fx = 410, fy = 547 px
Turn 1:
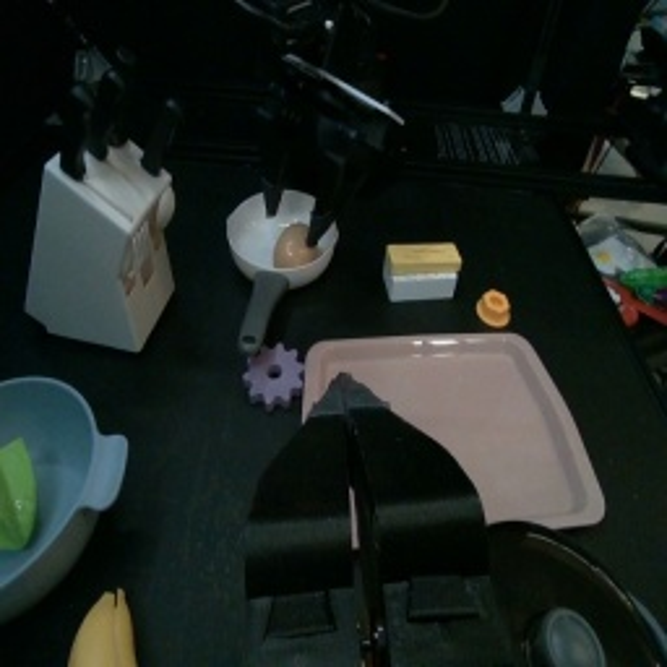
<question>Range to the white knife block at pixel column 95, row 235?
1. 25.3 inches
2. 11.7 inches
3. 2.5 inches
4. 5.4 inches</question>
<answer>2.</answer>
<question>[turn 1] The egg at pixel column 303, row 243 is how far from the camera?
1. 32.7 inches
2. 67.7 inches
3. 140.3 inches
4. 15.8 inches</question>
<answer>4.</answer>
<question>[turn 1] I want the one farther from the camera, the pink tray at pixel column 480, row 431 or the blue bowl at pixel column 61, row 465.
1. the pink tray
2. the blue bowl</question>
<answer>1.</answer>
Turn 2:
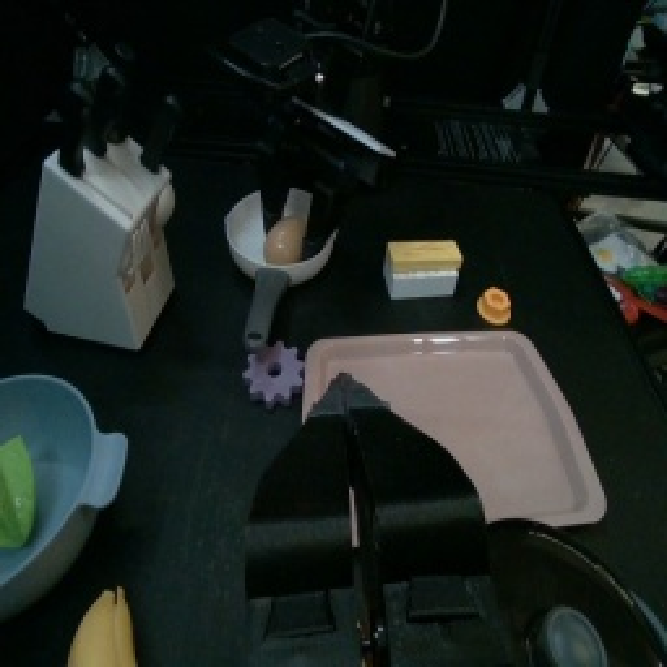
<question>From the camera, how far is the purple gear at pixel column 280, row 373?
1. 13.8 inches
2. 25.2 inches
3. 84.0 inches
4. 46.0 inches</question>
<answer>1.</answer>
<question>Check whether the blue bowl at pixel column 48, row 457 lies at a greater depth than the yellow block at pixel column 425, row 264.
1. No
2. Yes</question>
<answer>1.</answer>
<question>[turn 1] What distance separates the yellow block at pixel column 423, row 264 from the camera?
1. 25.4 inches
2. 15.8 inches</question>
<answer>2.</answer>
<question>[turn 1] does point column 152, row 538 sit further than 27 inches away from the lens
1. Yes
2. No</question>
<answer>2.</answer>
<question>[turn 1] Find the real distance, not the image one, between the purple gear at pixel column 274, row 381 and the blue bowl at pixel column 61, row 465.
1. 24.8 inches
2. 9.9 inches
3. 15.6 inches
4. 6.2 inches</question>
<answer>4.</answer>
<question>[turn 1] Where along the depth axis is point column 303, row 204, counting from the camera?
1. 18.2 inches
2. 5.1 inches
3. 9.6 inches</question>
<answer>1.</answer>
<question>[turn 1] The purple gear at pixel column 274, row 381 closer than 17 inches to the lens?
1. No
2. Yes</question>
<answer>2.</answer>
